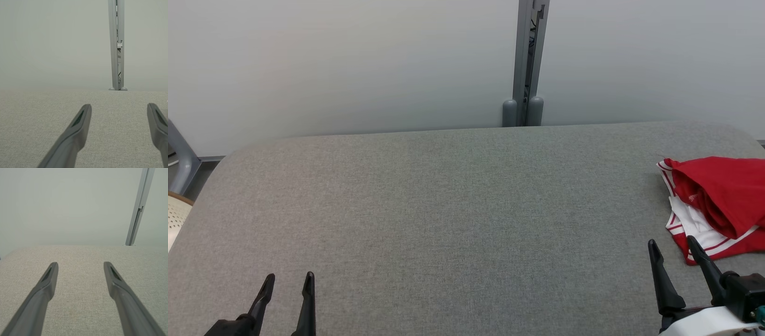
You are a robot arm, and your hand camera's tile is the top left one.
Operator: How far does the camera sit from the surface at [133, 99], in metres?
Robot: The surface at [133, 99] sits about 0.421 metres away.
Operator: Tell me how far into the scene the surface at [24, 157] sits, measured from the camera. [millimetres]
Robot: The surface at [24, 157] sits about 284 millimetres away.
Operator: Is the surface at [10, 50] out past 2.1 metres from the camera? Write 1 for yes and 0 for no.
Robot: 0
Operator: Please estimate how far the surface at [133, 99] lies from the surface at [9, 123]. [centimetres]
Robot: It's about 34.7 centimetres.
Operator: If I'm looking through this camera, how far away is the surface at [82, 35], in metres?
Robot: Depth: 0.747 metres.
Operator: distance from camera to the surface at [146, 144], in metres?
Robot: Around 0.251 metres.
